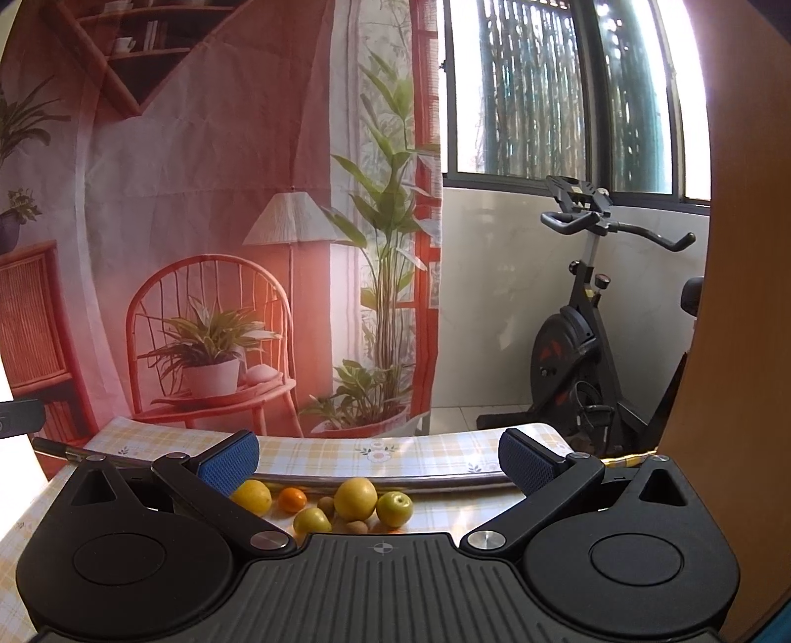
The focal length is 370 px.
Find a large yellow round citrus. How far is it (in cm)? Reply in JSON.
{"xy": [355, 496], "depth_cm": 43.7}
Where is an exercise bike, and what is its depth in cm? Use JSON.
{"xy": [575, 387], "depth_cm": 83.9}
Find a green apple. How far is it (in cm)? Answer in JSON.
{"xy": [394, 507], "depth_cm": 42.9}
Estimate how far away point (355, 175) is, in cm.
85.8
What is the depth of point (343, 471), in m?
0.554
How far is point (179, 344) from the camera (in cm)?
73.3
